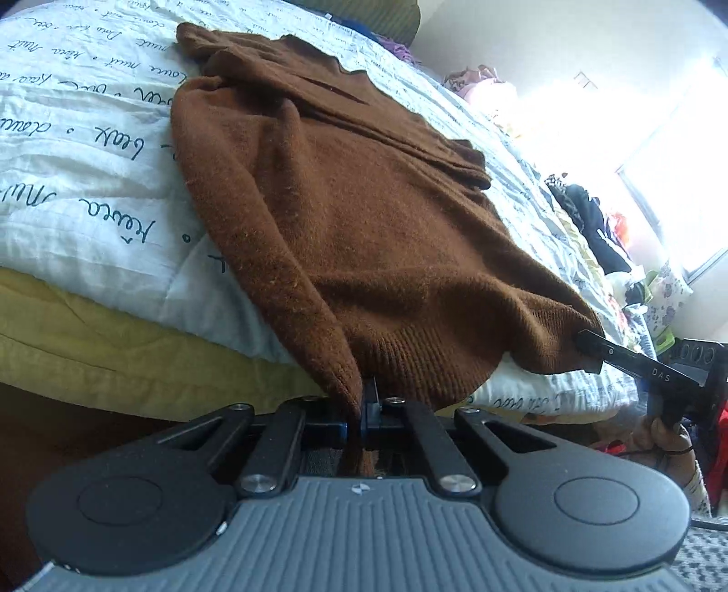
Operator: I'd like the distance from the camera to the spot at (x=282, y=431).
Robot: 8.0 cm.
Operator: What's the depth to the spot at (x=580, y=210)?
Robot: 104.5 cm.
Operator: Give me the range from the camera to the spot at (x=628, y=257).
Robot: 106.2 cm.
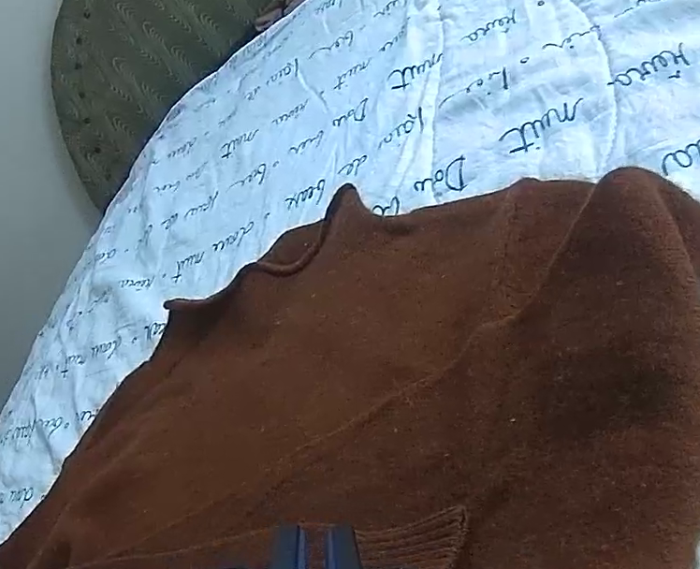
Operator: I'd like the distance from the camera to the spot at (x=379, y=236).
Robot: 35.1 cm.
Operator: What's the depth to the spot at (x=297, y=240)?
Robot: 40.8 cm.
Operator: Give me the range from the camera to the spot at (x=633, y=396).
Robot: 17.2 cm.
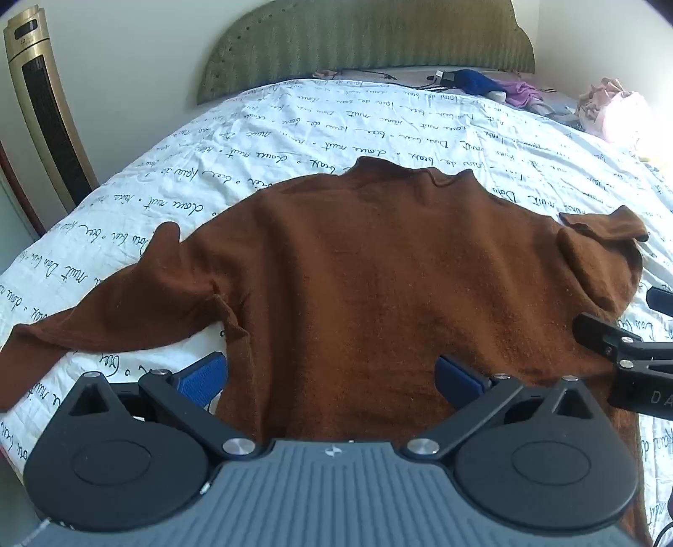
Operator: I'd like the distance from the camera to the spot at (x=298, y=187).
Robot: 35.0 cm.
Operator: What's the depth to the spot at (x=133, y=77)?
Robot: 69.6 cm.
Operator: Give me the range from the camera to the spot at (x=259, y=354).
Robot: 20.6 cm.
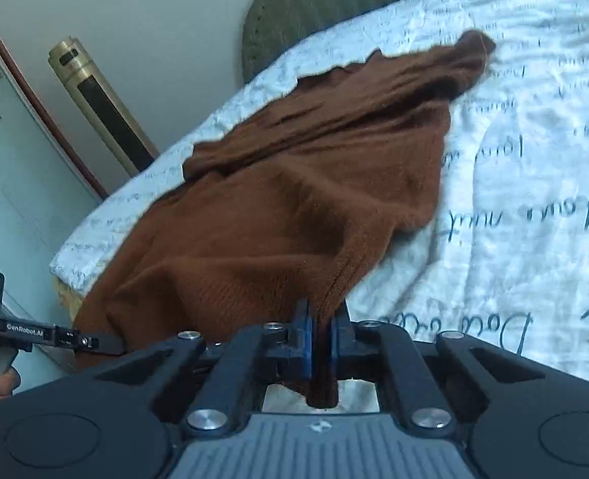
Operator: I'd like the distance from the camera to the spot at (x=303, y=157).
Robot: 34.2 cm.
Operator: What's the depth to the spot at (x=408, y=275)?
Robot: 19.3 cm.
Operator: Give me the range from the camera to the spot at (x=30, y=215).
Robot: 97.5 cm.
